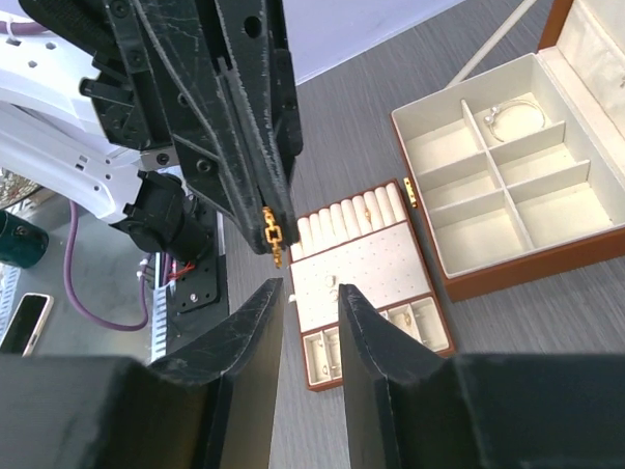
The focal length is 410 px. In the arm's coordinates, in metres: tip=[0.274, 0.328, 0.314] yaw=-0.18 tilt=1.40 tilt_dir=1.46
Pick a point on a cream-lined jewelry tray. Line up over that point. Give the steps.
Cream-lined jewelry tray: pixel (544, 202)
Going straight down, the gripper lands at: (429, 400)
Error right in the image ≈ 0.143 m
Error up in the image ≈ 0.184 m
Image right, in the arm's axes = (cos(yaw), sin(yaw)) = (cos(-0.18), sin(-0.18)) = (0.984, -0.179)
Image up, in the arm's axes = (-sin(yaw), cos(yaw)) = (0.179, 0.984)
Move = error right × image right + error up × image up = 0.143 × (0.984, -0.179) + 0.184 × (0.179, 0.984) = (0.174, 0.155) m
Goal = tip + move = (0.274, 0.328) + (0.174, 0.155) = (0.448, 0.483) m
Distance to move = √(0.174² + 0.155²) = 0.233 m
Lined up already (within 0.02 m)? 0.233 ≥ 0.02, so no
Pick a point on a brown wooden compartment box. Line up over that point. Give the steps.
Brown wooden compartment box: pixel (358, 241)
Going straight down, the gripper lands at: (429, 400)
Error right in the image ≈ -0.057 m
Error up in the image ≈ 0.174 m
Image right, in the arm's axes = (cos(yaw), sin(yaw)) = (cos(-0.18), sin(-0.18)) = (0.984, -0.179)
Image up, in the arm's axes = (-sin(yaw), cos(yaw)) = (0.179, 0.984)
Move = error right × image right + error up × image up = -0.057 × (0.984, -0.179) + 0.174 × (0.179, 0.984) = (-0.025, 0.181) m
Goal = tip + move = (0.274, 0.328) + (-0.025, 0.181) = (0.249, 0.509) m
Distance to move = √((-0.025)² + 0.181²) = 0.183 m
Lined up already (within 0.02 m)? 0.183 ≥ 0.02, so no
